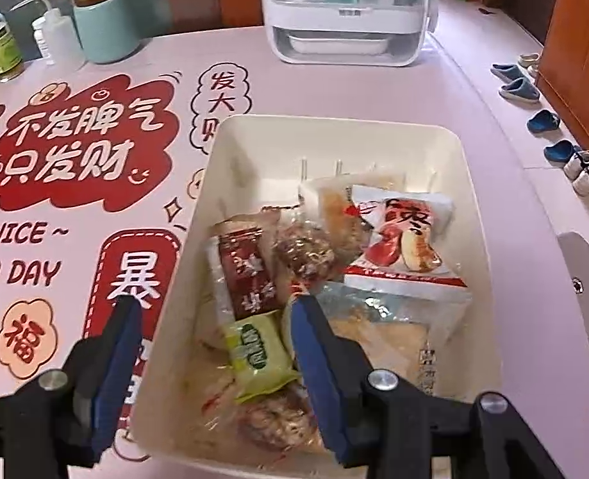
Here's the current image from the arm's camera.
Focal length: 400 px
Query: Is the camera closer to pixel (441, 184) than to pixel (188, 16)?
A: No
B: Yes
Result: B
Query: Is the camera closer to pixel (459, 0) than to pixel (125, 195)?
A: No
B: Yes
Result: A
Query: Is the camera closer to pixel (296, 135) than to pixel (375, 4)?
A: Yes
B: No
Result: A
Query: Guess how far pixel (514, 301) is from the lens.
A: 588 mm
B: 197 mm
C: 1016 mm
D: 340 mm
Result: D
